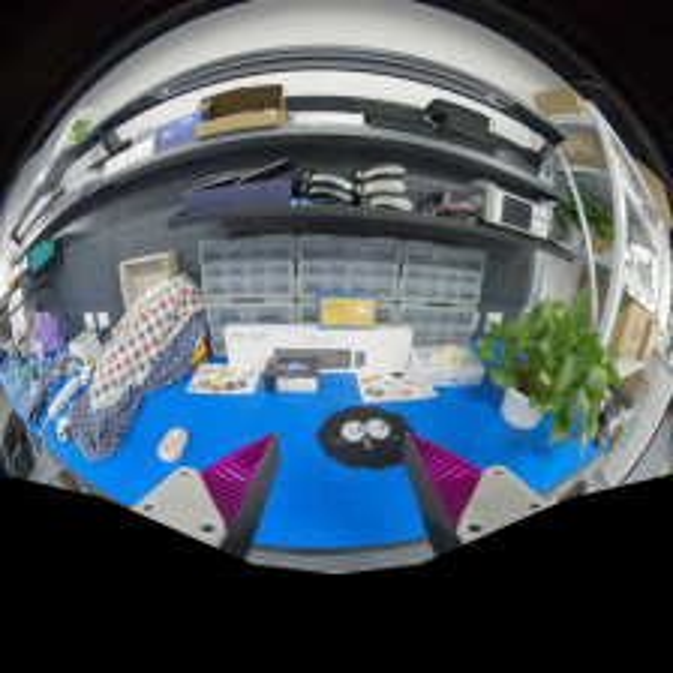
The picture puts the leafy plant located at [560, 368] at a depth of 40.1 cm.
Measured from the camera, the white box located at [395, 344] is 74.7 cm away.
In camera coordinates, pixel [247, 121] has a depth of 45.4 cm.
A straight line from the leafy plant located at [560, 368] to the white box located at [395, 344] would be 46.7 cm long.
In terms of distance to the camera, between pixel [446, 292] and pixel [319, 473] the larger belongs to pixel [446, 292].
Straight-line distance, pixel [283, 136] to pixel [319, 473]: 79.6 cm.
